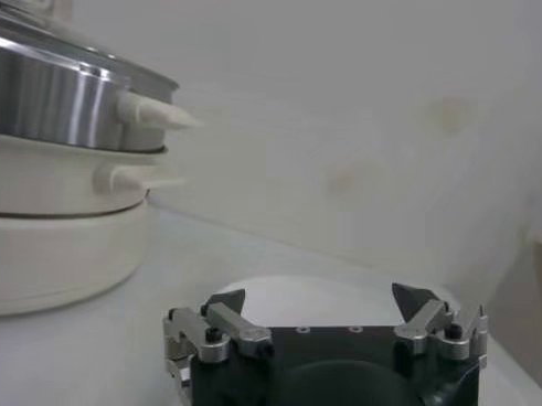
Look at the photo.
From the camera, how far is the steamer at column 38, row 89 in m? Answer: 0.263 m
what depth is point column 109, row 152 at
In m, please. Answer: 0.307 m
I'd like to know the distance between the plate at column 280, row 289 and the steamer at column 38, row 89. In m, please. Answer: 0.313 m
